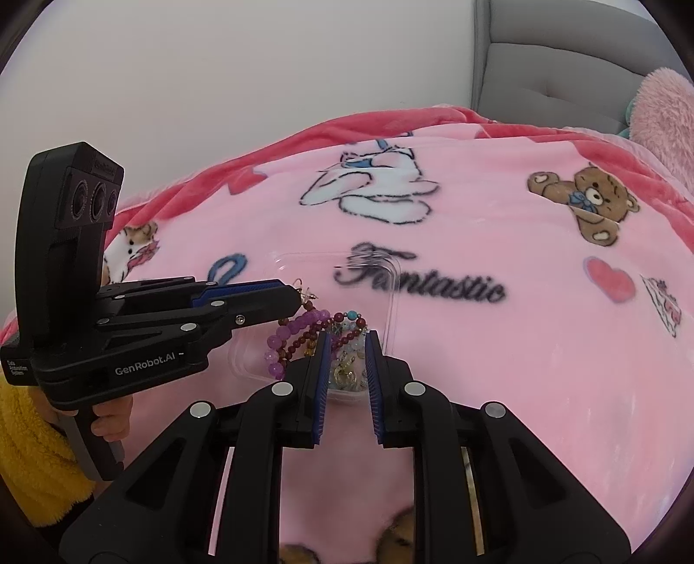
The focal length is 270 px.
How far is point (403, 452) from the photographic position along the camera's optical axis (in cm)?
14.6

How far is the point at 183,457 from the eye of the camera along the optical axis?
1.83 inches

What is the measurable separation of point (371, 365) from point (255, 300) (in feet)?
0.232

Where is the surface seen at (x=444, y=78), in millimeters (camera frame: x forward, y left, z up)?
(725, -361, 710)

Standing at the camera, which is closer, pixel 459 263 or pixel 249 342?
pixel 249 342

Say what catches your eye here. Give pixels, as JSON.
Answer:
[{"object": "clear plastic tray", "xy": [393, 278]}, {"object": "yellow sleeve", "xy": [39, 456]}]

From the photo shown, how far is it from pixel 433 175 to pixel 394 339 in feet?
0.874

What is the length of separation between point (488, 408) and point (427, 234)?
23.5 cm

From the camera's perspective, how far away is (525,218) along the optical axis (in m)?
0.278

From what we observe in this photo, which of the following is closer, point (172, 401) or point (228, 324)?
point (228, 324)

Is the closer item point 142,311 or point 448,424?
point 448,424

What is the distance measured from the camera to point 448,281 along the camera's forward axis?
233 millimetres

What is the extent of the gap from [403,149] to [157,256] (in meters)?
0.461

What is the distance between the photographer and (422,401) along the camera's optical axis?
0.235 ft

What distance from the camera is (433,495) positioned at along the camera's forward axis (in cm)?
4.0

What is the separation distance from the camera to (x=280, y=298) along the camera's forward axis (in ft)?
0.468

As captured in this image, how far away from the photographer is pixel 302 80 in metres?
0.585

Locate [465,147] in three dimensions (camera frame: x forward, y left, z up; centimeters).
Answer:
(42.7, -22.6, 23.8)
